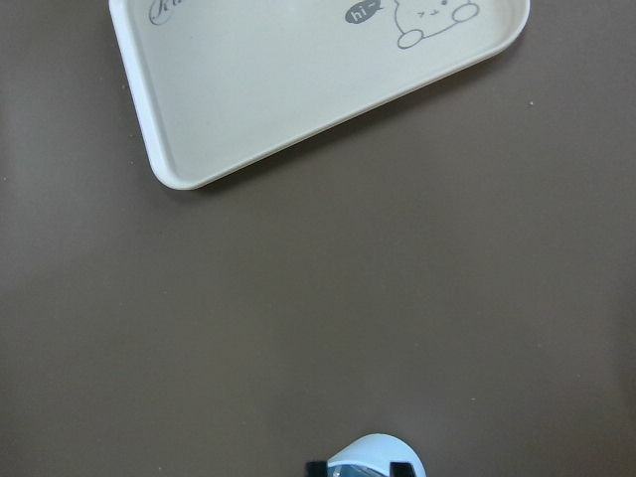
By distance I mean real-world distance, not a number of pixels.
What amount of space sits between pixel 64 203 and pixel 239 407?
0.24m

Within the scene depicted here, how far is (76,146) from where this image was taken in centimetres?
42.0

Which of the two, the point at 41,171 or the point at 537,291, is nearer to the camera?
the point at 537,291

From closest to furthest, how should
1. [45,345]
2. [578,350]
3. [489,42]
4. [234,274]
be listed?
[578,350]
[489,42]
[234,274]
[45,345]

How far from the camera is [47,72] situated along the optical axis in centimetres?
44.0

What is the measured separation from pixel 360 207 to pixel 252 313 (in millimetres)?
115

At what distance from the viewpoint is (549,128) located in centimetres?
30.2

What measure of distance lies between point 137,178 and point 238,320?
0.506 feet

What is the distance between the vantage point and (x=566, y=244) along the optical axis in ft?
0.96

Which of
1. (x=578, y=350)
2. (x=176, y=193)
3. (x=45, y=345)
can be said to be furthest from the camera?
(x=45, y=345)

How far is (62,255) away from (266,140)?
218 millimetres

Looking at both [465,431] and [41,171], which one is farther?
[41,171]

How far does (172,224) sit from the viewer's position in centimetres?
38.2

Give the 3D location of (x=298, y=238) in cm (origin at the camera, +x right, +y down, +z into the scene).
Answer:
(-1.6, 0.2, 34.7)

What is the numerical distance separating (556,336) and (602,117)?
5.61 inches

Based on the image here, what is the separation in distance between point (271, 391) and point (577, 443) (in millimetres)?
204

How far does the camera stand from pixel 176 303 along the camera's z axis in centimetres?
37.3

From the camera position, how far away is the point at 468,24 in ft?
1.06

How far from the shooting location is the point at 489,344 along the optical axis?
30.1 cm

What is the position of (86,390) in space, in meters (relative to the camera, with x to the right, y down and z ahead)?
(-0.198, 0.131, 0.391)

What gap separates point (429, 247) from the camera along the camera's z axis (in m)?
0.32

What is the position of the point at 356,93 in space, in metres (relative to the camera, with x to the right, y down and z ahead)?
(0.027, -0.106, 0.341)

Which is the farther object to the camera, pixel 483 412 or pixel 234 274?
pixel 234 274
